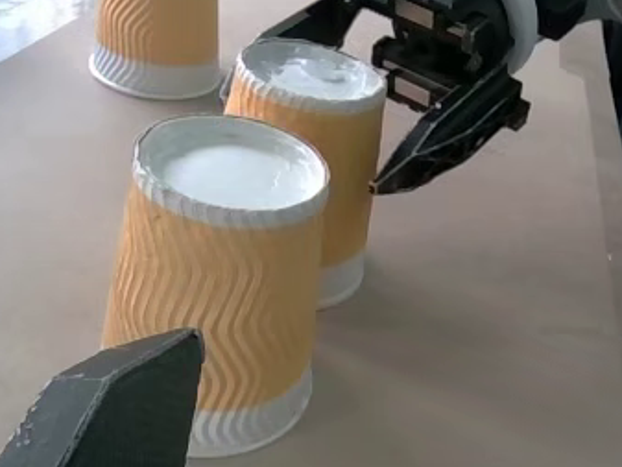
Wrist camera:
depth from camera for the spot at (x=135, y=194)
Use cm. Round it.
Roughly 21 cm from the viewpoint.
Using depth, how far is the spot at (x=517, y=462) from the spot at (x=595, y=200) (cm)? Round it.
Roughly 22 cm.
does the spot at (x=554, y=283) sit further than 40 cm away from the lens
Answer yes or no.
No
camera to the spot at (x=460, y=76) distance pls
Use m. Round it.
Depth: 0.30 m.
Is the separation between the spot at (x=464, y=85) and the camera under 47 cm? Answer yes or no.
Yes
